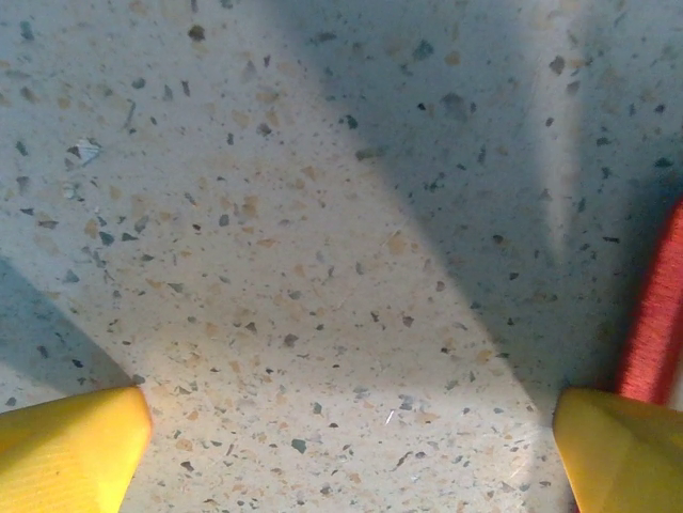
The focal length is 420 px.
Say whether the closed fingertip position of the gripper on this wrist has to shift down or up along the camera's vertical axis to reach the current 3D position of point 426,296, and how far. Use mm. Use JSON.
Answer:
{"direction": "up", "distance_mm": 26}

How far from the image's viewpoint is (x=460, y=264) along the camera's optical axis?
0.259 feet

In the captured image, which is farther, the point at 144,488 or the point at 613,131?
the point at 144,488

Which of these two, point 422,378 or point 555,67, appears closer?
point 555,67

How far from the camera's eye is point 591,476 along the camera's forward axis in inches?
3.17

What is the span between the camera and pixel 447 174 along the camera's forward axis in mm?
73

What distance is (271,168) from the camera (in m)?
0.072

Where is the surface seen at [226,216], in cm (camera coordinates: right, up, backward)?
(-2.1, 0.7, -7.6)

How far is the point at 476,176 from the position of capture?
7.3cm

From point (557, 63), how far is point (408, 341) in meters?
0.056

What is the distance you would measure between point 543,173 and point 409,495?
0.082 metres

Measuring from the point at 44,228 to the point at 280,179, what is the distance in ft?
0.149

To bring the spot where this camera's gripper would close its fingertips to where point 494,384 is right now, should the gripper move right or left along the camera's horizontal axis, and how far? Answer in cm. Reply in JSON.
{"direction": "right", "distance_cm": 3.2}

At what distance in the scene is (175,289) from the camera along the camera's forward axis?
0.266 feet

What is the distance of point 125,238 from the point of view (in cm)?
7.7

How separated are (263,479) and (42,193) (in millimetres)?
79

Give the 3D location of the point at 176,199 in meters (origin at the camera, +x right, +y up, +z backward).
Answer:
(-0.030, 0.010, -0.075)

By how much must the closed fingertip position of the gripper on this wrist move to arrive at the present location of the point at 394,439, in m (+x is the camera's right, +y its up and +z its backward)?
(0.011, -0.008, -0.003)

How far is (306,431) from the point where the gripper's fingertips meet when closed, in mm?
11

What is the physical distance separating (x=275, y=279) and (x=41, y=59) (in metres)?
0.053

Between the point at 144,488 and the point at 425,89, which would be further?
the point at 144,488

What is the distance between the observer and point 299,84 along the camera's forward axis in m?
0.067

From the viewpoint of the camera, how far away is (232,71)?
0.067 meters

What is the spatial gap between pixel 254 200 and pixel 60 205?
3.6cm

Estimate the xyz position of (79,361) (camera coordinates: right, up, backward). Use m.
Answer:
(-0.056, -0.023, -0.088)
